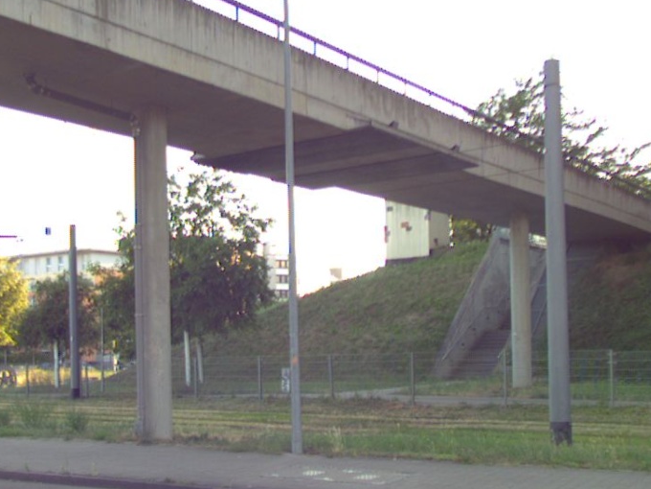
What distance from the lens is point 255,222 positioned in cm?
3394

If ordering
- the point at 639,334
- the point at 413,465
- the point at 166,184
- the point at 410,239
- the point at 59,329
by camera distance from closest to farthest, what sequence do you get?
the point at 413,465, the point at 166,184, the point at 639,334, the point at 59,329, the point at 410,239

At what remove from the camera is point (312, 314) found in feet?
150

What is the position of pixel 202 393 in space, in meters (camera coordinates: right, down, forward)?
(-4.45, 5.22, 34.24)

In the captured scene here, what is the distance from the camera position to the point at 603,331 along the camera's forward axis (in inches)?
1435

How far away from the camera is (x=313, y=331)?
4388cm

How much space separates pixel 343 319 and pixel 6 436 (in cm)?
2790

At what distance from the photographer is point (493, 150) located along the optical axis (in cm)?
2687

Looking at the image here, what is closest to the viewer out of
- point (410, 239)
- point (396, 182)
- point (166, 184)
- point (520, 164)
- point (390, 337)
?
point (166, 184)

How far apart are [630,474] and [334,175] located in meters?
13.9

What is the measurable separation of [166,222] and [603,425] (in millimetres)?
10793

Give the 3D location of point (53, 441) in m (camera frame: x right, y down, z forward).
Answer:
(-4.91, 3.43, 16.54)

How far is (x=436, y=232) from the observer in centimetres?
4840

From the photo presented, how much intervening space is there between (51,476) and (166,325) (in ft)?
16.9

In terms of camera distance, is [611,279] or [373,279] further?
[373,279]

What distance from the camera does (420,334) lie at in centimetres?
4098

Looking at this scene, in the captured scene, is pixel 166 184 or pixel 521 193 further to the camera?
pixel 521 193

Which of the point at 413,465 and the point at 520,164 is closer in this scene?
the point at 413,465

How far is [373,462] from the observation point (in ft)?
43.7

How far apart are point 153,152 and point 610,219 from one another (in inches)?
893

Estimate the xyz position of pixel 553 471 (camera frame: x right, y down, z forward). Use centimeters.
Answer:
(281, 275, 1228)

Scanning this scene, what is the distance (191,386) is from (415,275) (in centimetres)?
1501

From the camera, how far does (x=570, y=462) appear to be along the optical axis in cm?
1274
